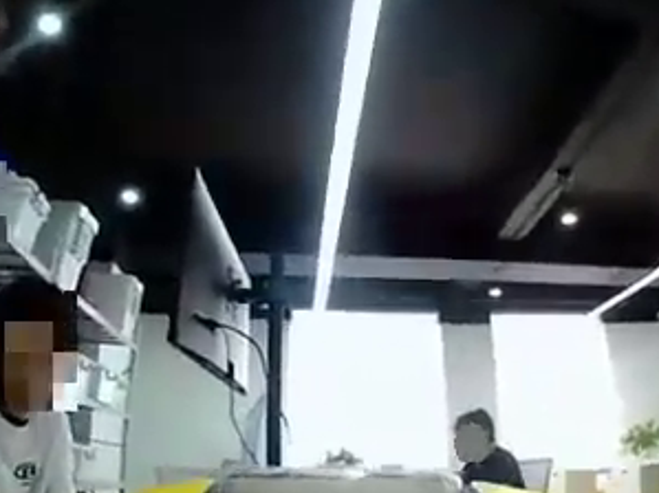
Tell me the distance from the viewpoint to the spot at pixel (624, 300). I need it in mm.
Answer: 4719mm
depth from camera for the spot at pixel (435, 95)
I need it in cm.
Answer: 259.5cm
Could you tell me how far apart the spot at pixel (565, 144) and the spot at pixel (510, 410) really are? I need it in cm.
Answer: 275.4cm
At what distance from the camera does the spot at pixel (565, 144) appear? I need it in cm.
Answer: 281.8cm
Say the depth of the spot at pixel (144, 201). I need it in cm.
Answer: 345.4cm
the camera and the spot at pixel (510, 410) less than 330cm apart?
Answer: No
